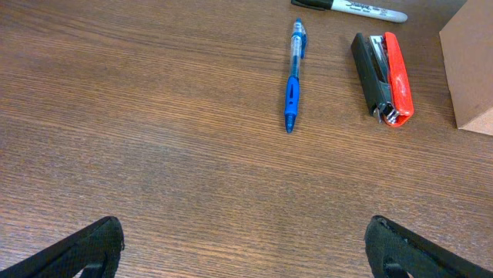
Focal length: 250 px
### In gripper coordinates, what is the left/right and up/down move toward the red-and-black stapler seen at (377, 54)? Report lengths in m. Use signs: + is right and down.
[0.126, -0.040]

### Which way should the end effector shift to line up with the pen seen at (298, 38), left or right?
right

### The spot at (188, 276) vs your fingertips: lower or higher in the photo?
lower

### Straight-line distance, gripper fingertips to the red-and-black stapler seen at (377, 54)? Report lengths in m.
0.225

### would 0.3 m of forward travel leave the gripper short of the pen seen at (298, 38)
no

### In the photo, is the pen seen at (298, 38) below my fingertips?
no

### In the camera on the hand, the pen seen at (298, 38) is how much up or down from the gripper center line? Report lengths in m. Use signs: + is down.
-0.053

